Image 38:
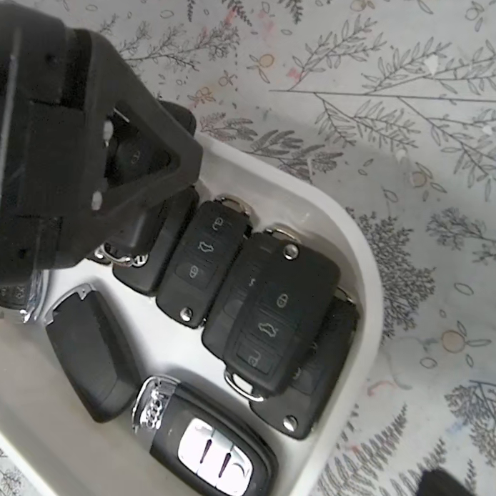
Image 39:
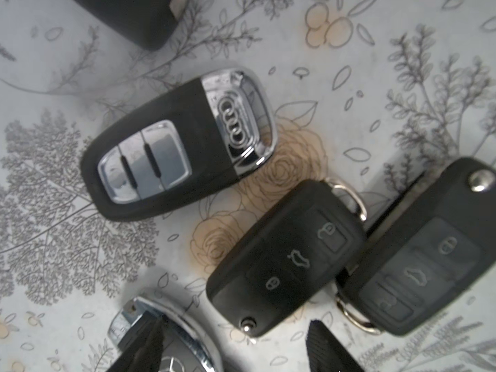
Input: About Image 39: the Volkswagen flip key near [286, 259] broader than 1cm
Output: yes
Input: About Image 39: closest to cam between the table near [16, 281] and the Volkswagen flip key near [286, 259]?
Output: the Volkswagen flip key
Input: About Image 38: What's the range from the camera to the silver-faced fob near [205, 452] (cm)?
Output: 23.5cm
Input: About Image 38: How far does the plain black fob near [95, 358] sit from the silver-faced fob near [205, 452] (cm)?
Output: 7.7cm
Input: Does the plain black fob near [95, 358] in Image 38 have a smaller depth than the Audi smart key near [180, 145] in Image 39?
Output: no
